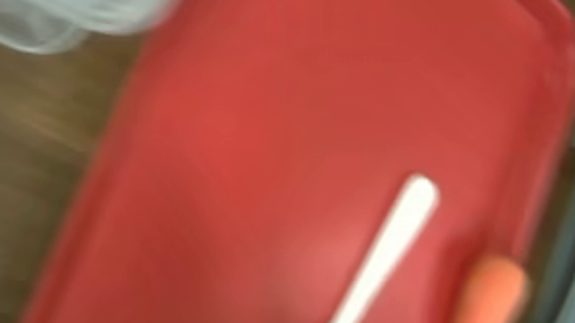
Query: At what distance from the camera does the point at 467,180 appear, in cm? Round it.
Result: Looks like 43 cm.
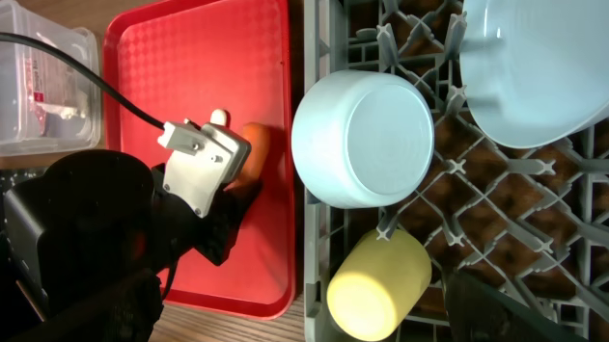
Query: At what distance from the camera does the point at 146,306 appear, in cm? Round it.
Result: Looks like 9 cm.
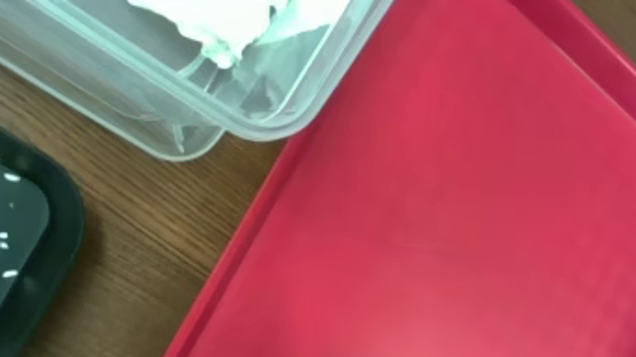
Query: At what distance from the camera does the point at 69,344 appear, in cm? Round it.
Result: Looks like 24 cm.
